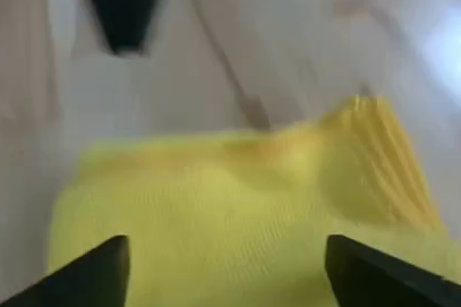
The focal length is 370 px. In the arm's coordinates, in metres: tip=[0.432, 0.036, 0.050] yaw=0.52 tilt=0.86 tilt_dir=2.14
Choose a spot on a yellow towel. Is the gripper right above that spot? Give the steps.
Yellow towel: pixel (229, 202)
Where the gripper would land: (235, 279)
Offset right in the image ≈ -0.001 m
Offset up in the image ≈ 0.033 m
Image right, in the arm's axes = (cos(yaw), sin(yaw)) = (cos(0.52), sin(0.52)) = (0.868, 0.497)
Image up, in the arm's axes = (-sin(yaw), cos(yaw)) = (-0.497, 0.868)
Move = offset right × image right + offset up × image up = -0.001 × (0.868, 0.497) + 0.033 × (-0.497, 0.868) = (-0.017, 0.028) m
New position = tip + move = (0.432, 0.036) + (-0.017, 0.028) = (0.415, 0.064) m
Distance to move = √((-0.017)² + 0.028²) = 0.033 m
Lined up (within 0.02 m)? 0.033 ≥ 0.02, so no
